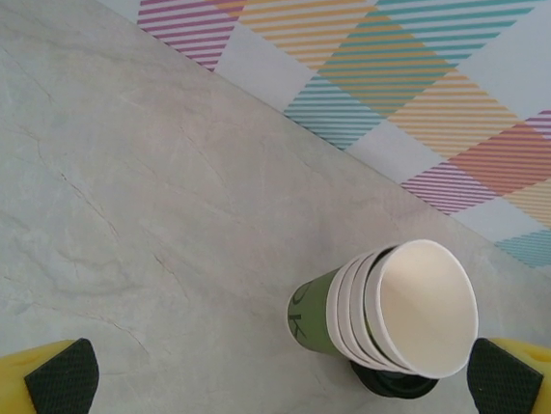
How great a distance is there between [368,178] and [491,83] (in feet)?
0.573

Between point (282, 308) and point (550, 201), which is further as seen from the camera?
point (550, 201)

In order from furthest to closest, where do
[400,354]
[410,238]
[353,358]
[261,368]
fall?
[410,238]
[261,368]
[353,358]
[400,354]

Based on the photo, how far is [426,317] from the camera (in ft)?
0.933

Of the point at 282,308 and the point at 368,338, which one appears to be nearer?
the point at 368,338

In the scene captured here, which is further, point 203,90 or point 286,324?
point 203,90

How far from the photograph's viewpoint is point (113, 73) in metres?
0.366

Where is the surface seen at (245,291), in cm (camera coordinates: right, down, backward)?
(-2.8, 8.0, -35.6)

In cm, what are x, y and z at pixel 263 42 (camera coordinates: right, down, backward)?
(-1.1, -15.5, -36.1)

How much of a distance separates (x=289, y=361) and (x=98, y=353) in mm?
165

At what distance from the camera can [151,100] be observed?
0.374m

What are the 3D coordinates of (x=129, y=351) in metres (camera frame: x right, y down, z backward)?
(-0.117, 0.116, -0.300)

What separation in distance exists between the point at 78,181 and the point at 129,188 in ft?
0.135

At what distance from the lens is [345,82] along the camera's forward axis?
371 millimetres

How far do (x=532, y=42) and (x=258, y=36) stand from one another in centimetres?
22.5

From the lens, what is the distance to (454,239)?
499 millimetres

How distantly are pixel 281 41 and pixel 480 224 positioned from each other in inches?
13.89

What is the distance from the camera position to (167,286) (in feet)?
1.075

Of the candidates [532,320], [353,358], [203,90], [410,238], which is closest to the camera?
[353,358]

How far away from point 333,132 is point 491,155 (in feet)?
0.553

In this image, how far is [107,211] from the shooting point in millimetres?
325

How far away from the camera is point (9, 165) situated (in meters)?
0.304

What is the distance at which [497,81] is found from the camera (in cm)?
31.9
